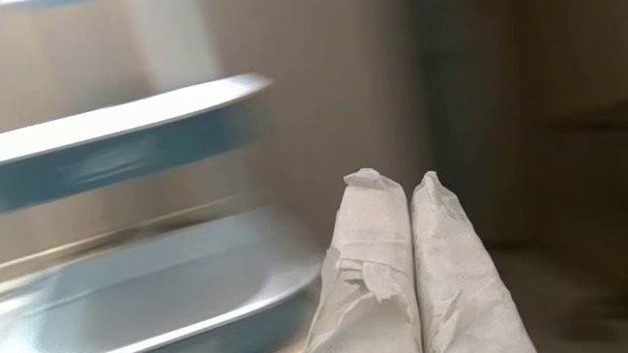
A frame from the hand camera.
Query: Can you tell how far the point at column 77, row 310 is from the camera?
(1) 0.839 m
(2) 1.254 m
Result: (1)
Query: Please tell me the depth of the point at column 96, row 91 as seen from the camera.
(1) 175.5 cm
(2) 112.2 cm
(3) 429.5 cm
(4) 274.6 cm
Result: (2)
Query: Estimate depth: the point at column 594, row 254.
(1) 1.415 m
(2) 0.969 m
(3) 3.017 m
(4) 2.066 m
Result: (4)
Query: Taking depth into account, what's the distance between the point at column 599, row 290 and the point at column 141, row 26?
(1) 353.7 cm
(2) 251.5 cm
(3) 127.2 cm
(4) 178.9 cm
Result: (4)
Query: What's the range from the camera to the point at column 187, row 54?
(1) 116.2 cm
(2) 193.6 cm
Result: (1)
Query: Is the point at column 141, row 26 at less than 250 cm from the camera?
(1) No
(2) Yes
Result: (2)
